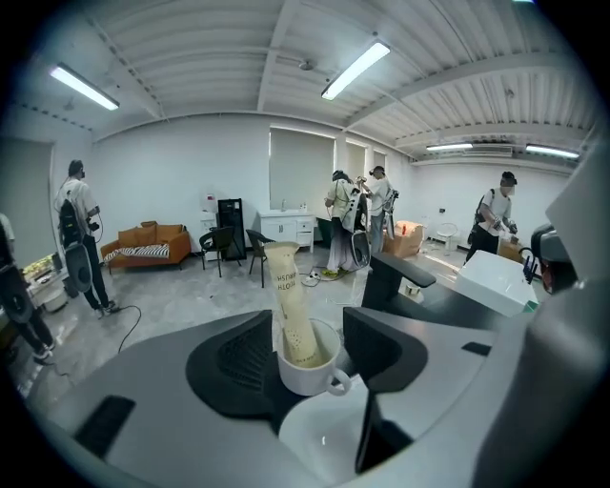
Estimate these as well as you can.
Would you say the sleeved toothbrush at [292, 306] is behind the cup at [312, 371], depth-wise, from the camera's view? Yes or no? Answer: yes
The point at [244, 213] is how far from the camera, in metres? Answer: Depth: 2.580 m.
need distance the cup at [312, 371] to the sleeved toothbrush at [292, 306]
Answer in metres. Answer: Around 0.078 m.
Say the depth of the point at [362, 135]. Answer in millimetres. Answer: 3070 mm from the camera.
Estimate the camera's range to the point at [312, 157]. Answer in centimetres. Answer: Estimated at 289.4 cm.
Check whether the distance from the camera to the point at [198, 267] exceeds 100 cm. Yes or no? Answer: yes
